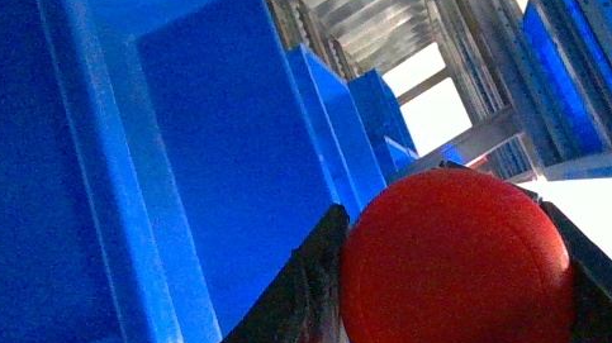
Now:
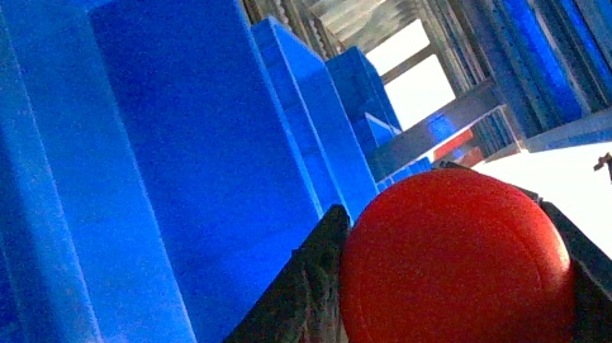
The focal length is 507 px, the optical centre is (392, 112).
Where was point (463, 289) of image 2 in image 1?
moved
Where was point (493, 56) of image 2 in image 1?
[513, 86]
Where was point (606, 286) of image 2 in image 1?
on the gripper
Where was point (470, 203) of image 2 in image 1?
on the gripper
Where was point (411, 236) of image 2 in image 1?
moved
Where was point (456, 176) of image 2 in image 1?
on the gripper
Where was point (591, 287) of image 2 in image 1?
on the gripper
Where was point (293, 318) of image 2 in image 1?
on the gripper
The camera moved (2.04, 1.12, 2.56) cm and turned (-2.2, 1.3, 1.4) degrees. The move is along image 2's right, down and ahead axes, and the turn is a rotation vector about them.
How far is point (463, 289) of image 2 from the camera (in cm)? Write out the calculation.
In image 1: it moved, so can't triangulate
Depth by eye ≈ 7.4 cm
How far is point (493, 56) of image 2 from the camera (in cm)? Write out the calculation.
In image 1: (513, 86)
Lens distortion: small
Corrected for the turn = (513, 86) rotated by (2.2, -1.3, -1.4) degrees = (500, 64)
Parallax in y = 64 - 56 = 8 px, too small to triangulate
Depth by eye ≈ 92.4 cm
